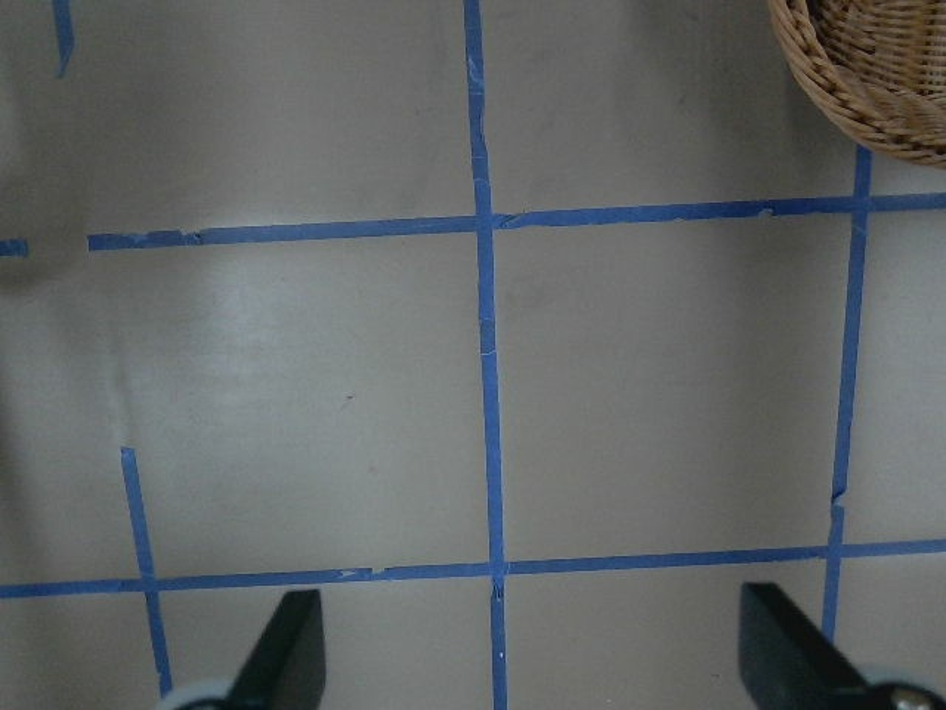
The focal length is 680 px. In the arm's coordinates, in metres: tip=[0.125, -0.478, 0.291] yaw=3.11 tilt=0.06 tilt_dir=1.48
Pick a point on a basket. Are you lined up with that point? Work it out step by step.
Basket: pixel (868, 58)
Where the gripper would land: (497, 375)
Offset right in the image: about 0.218 m
Offset up in the image: about 0.189 m
Image right, in the arm's axes = (cos(yaw), sin(yaw)) = (cos(3.11), sin(3.11)) = (-1.000, 0.032)
Image up, in the arm's axes = (-sin(yaw), cos(yaw)) = (-0.032, -1.000)
Move = offset right * image right + offset up * image up = 0.218 * (-1.000, 0.032) + 0.189 * (-0.032, -1.000) = (-0.224, -0.182) m
Goal = tip + move = (0.125, -0.478) + (-0.224, -0.182) = (-0.099, -0.660) m
Length of the move = sqrt((-0.224)^2 + (-0.182)^2) = 0.289 m
Lined up (within 0.02 m)? 0.289 >= 0.02, so no
